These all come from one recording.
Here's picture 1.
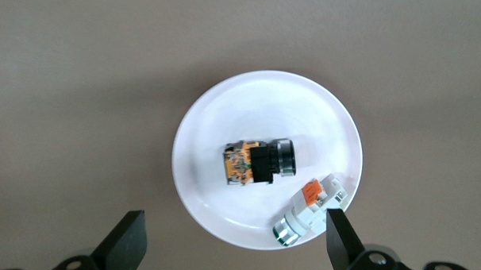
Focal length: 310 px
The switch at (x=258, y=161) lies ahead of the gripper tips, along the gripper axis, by 12.4 centimeters.
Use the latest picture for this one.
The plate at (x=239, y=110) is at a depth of 30.5 centimeters.
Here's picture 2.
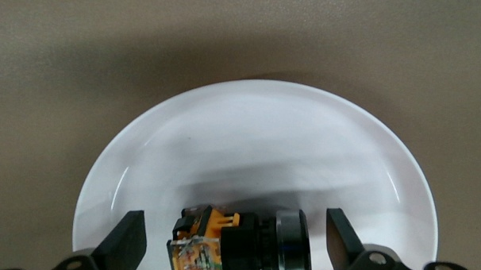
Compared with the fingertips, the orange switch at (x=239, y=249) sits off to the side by 0.3 centimeters right.
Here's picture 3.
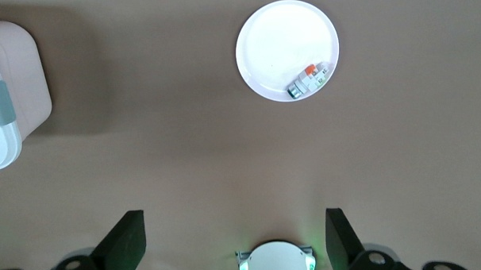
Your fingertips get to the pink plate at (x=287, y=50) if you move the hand 7.3 centimeters right, 10.9 centimeters up and 41.6 centimeters forward.
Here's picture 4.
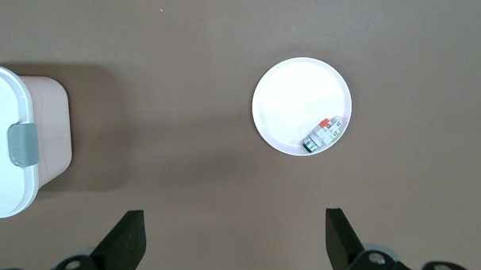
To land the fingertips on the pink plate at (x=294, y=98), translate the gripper 8.8 centimeters right, 2.0 centimeters up and 42.7 centimeters forward.
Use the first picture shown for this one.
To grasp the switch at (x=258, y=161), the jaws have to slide right.
